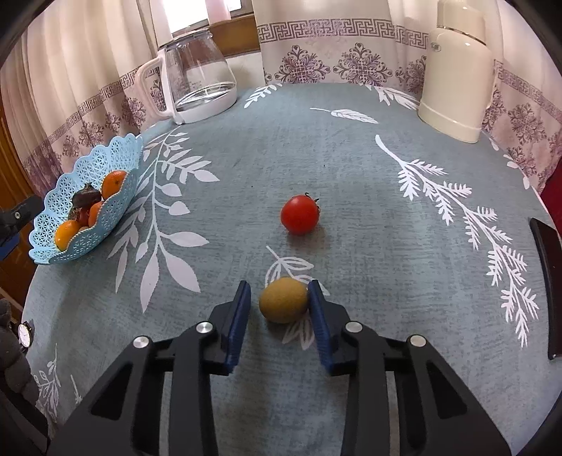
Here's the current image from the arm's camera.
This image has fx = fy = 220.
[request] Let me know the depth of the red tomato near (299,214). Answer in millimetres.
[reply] 147 mm
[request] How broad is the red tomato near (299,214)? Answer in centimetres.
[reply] 2.7 cm
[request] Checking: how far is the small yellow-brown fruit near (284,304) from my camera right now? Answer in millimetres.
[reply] 109 mm
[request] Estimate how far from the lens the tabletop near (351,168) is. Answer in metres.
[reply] 0.199 m
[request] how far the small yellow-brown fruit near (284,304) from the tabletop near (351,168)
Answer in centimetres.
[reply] 15.2 cm
